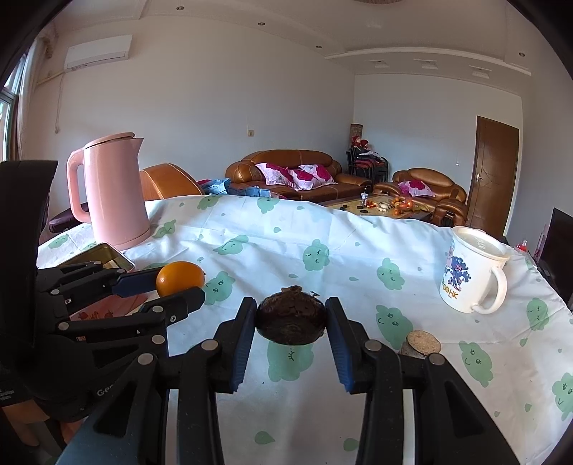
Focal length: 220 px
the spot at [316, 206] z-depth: 0.40 m.
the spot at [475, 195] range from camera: 2.74 m.
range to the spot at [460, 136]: 2.60 m.
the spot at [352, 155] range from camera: 3.81 m.
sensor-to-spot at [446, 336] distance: 0.19 m.
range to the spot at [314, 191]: 2.59 m.
